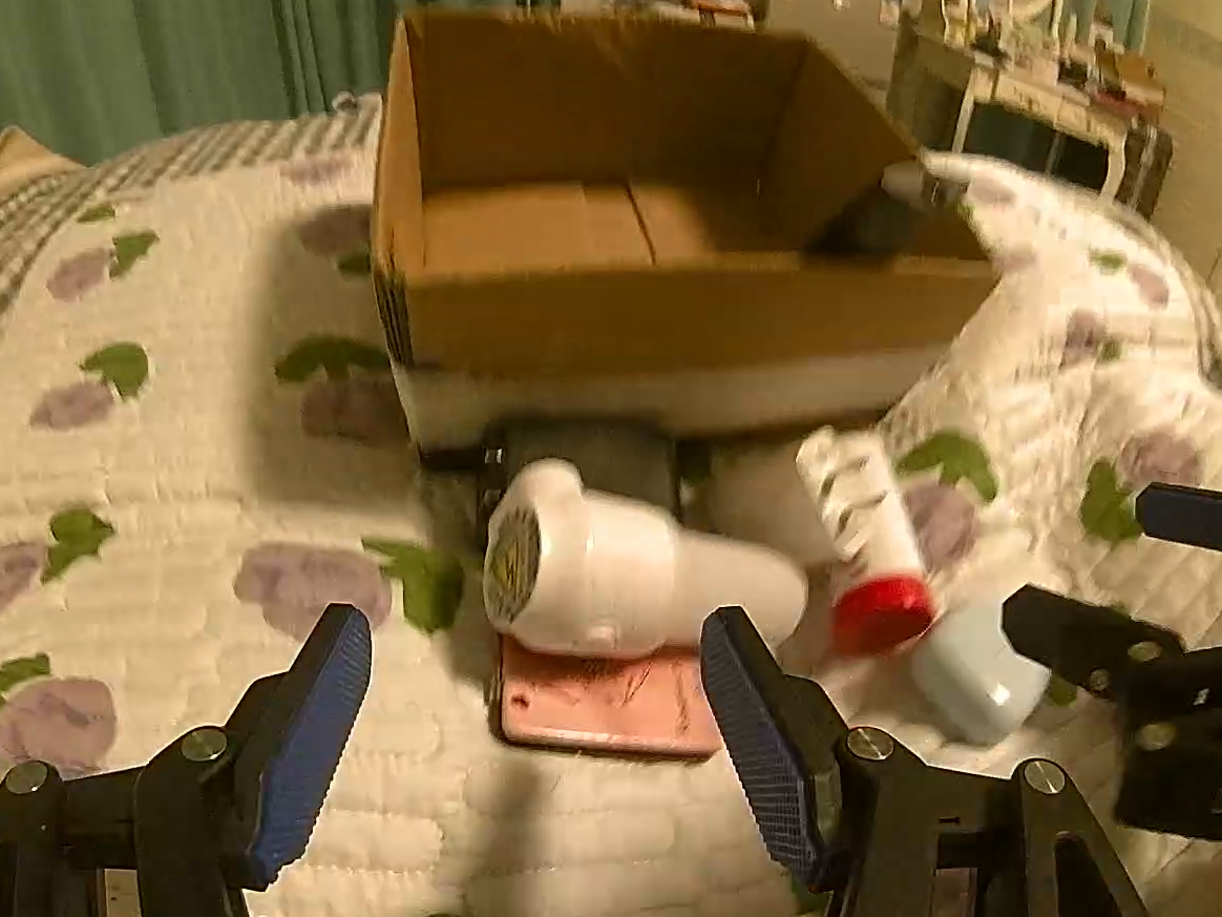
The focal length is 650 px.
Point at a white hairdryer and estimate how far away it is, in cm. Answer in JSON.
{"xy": [594, 575], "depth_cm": 15.2}
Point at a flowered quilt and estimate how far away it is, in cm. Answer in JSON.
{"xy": [133, 456], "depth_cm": 22.4}
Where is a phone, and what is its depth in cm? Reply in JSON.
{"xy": [647, 707], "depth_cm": 17.1}
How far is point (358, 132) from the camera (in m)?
0.408
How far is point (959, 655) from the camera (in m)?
0.163
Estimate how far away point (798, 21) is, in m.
1.294
